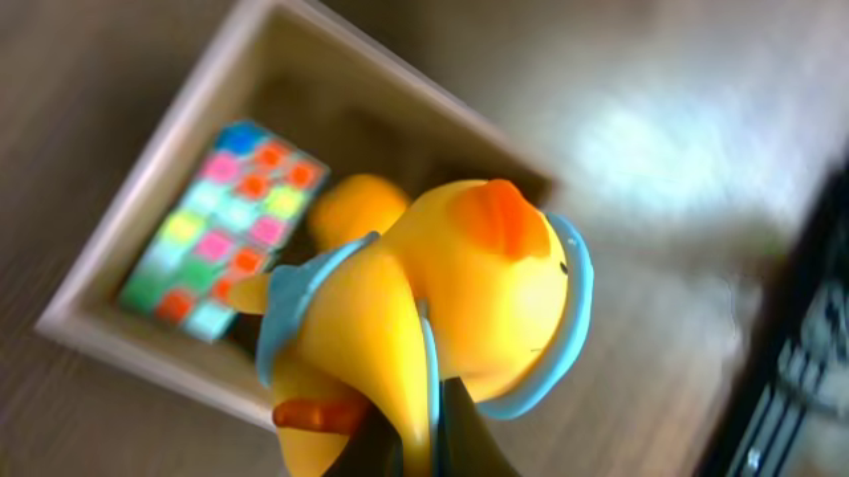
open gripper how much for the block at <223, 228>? approximately 2.3 in
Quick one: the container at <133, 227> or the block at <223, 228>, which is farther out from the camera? the block
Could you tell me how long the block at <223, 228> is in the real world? approximately 4.8 in
